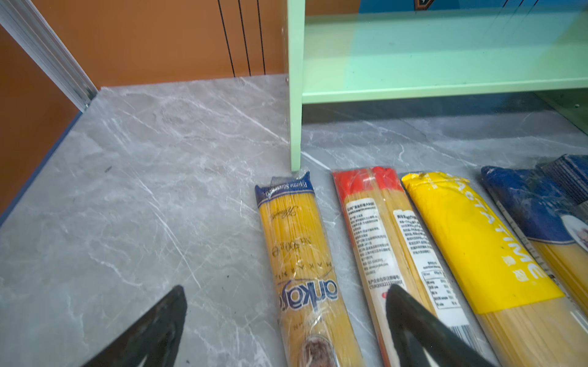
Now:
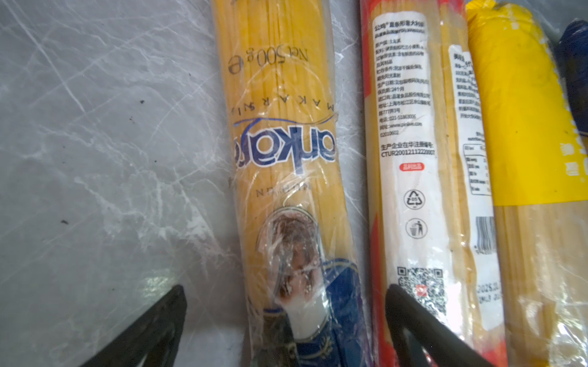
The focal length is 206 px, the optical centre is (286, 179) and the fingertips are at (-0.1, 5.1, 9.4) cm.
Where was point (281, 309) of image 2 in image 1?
out of view
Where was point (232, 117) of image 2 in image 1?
[276, 280]
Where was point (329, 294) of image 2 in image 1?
out of view
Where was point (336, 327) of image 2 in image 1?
out of view
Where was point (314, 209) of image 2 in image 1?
[329, 335]
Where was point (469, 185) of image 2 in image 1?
[434, 302]
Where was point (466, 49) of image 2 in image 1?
[407, 207]
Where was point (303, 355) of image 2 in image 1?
out of view
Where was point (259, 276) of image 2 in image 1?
out of view
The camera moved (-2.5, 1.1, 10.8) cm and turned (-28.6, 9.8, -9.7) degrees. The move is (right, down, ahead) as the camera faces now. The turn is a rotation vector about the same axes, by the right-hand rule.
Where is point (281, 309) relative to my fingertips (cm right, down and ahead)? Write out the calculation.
Match in image 1: out of view, so can't triangulate
Depth by eye ≈ 9.4 cm
Right of the camera ≈ -0.2 cm
Down from the camera ≈ 5.6 cm
From the fingertips = (right, down, depth) - fingertips = (-0.2, 5.6, 9.4) - (-0.1, 5.1, 9.4) = (-0.1, 0.5, 0.0) cm
If I closed now, would that point be between the fingertips? yes
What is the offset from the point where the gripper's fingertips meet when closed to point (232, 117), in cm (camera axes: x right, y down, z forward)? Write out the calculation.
Match in image 1: (276, 280)
Lens distortion: small, but non-square pixels can throw off triangulation
Depth by eye ≈ 11.0 cm
Right of the camera ≈ -2.9 cm
Down from the camera ≈ -3.1 cm
From the fingertips = (right, down, depth) - fingertips = (-2.9, -3.1, 11.0) - (-0.1, 5.1, 9.4) = (-2.8, -8.2, 1.6) cm
If I closed now, would that point be between the fingertips? no
